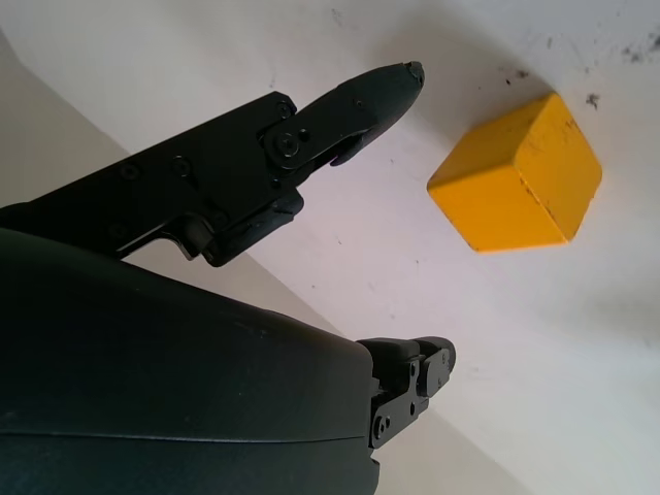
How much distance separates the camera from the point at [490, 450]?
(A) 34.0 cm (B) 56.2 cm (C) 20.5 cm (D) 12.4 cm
(B) 56.2 cm
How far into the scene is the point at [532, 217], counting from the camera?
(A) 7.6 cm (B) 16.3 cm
(B) 16.3 cm
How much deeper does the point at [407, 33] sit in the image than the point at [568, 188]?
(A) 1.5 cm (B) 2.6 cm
(B) 2.6 cm
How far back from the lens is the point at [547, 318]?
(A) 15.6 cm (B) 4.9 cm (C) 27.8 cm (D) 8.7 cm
(C) 27.8 cm
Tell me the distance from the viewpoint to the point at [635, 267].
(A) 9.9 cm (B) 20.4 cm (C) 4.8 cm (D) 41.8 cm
(B) 20.4 cm
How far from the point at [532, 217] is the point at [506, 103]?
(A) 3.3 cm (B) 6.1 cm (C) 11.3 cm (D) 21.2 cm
(B) 6.1 cm
